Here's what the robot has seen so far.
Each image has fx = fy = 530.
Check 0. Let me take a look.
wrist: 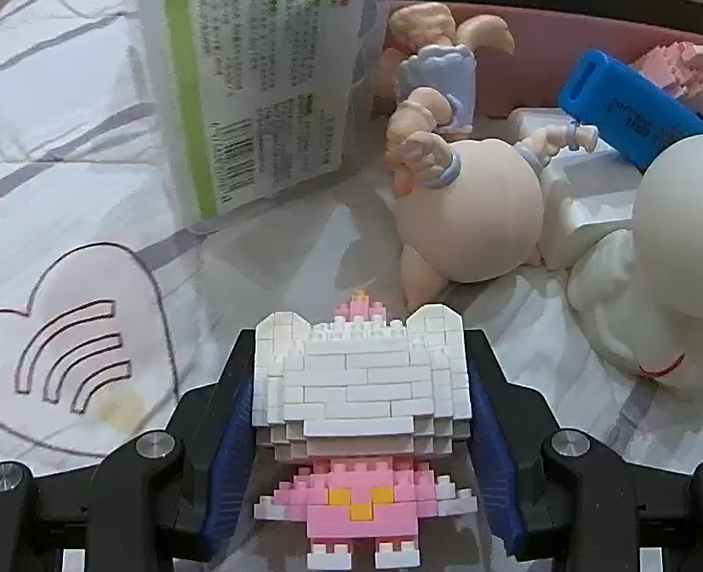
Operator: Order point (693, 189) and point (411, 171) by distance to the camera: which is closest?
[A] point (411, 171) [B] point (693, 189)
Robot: [B]
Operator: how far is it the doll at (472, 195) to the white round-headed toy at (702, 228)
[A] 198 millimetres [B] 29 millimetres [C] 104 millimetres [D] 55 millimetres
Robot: [D]
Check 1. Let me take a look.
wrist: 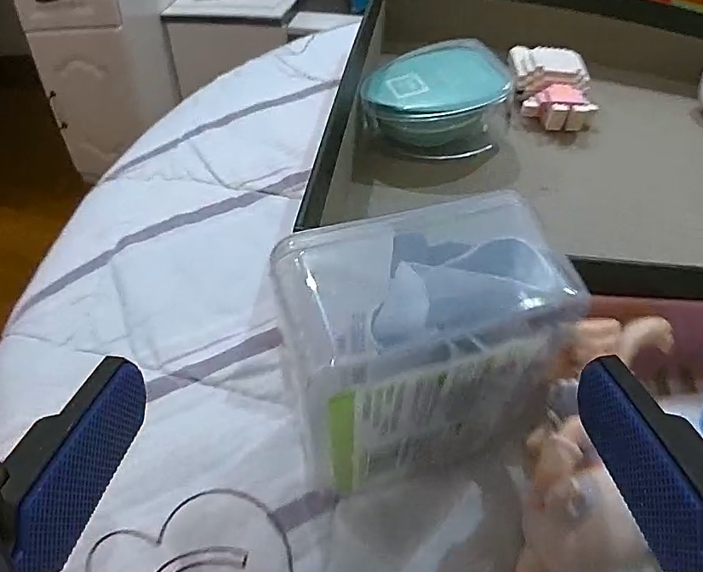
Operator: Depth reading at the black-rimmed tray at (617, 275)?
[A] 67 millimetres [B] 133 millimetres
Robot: [B]
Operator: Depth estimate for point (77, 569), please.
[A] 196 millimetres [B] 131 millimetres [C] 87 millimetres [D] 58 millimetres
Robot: [B]
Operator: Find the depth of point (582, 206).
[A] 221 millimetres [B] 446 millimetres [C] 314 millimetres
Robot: [A]
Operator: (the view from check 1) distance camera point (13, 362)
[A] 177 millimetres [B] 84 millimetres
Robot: [A]
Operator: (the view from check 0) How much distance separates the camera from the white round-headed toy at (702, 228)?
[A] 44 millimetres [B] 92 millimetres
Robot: [B]
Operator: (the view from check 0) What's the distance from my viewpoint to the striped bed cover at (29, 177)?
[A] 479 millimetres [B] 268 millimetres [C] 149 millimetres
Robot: [C]
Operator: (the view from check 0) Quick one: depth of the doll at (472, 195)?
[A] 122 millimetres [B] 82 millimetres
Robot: [A]
